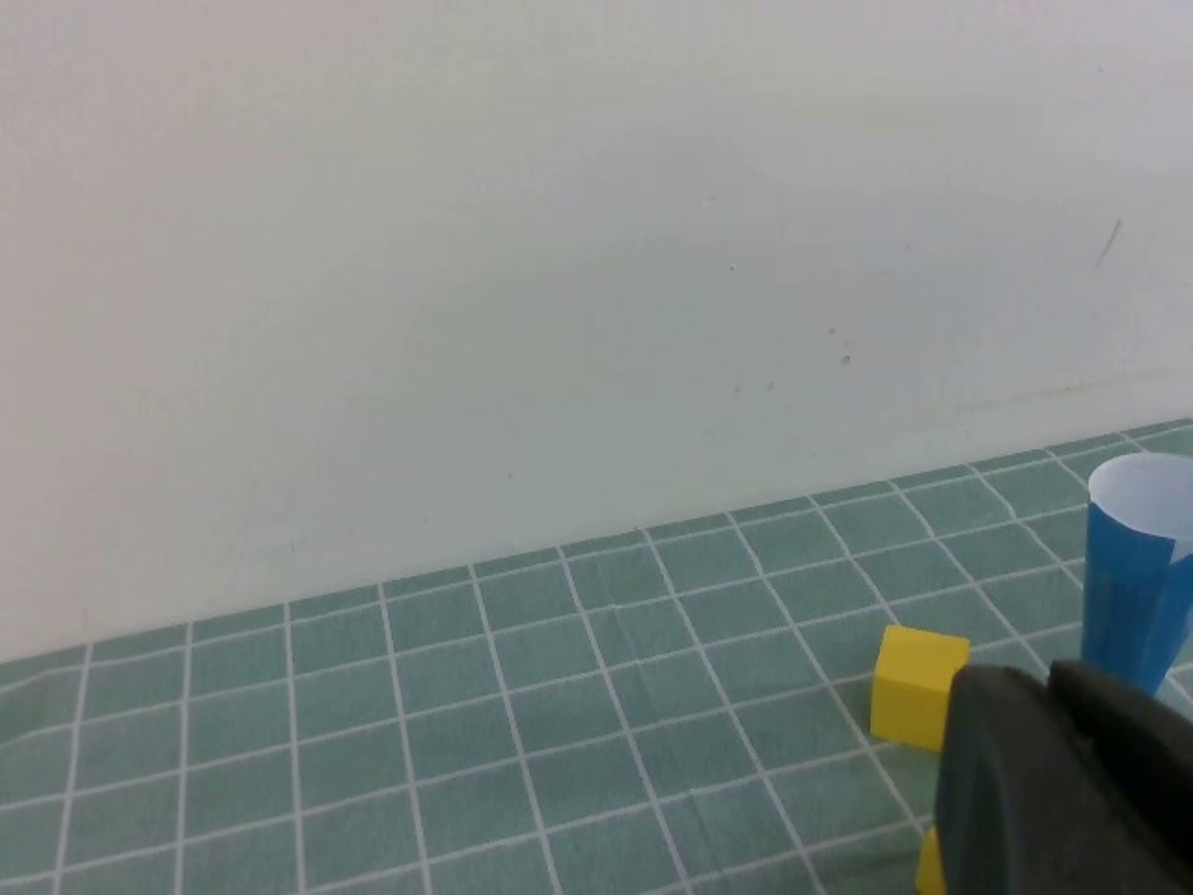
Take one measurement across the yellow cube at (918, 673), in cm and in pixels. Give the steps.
Actual size: about 5.2 cm
Opposite edges: (901, 741), (929, 632)
Apparent size = sqrt((929 - 901)^2 + (741 - 632)^2) = 113 px
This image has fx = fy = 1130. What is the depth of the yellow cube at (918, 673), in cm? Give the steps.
Depth = focal length * actual size / apparent size = 1130 * 5.2 / 113 = 52.0 cm
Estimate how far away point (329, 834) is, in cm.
51.2
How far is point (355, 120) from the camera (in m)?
0.525
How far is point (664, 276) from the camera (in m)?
0.613
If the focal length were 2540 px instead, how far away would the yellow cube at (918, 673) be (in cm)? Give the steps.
Depth = focal length * actual size / apparent size = 2540 * 5.2 / 113 = 116.9 cm
